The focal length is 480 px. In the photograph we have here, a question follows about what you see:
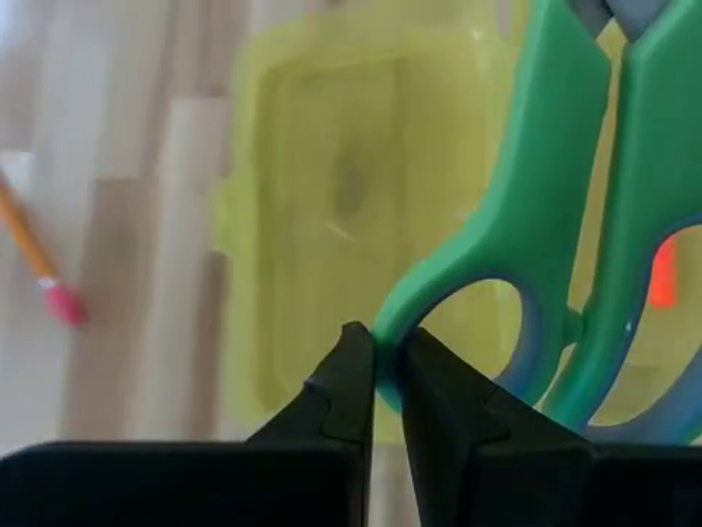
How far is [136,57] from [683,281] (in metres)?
0.323

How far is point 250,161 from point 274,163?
1.3 cm

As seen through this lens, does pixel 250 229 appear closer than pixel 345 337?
No

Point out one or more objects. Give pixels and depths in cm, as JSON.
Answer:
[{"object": "green-handled scissors", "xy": [612, 220], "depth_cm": 9.7}]

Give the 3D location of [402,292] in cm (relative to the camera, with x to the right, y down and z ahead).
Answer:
(1.1, 0.6, 9.7)

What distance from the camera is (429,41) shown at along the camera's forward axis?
10.43 inches

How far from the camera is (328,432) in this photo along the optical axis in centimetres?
6.0

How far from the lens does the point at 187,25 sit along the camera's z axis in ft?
0.938

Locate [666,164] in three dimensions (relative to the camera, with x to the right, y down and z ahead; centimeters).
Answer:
(6.2, -1.9, 9.2)

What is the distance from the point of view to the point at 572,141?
9.0 cm

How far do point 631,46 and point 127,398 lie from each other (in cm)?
25.4

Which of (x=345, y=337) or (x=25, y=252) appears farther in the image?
(x=25, y=252)

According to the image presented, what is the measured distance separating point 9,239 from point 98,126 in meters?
0.082

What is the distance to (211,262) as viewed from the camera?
0.253 meters

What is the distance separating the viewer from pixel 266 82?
27.1 centimetres

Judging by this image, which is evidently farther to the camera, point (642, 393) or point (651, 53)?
point (642, 393)

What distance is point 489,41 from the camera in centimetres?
26.1

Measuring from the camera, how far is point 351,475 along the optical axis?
3.5cm
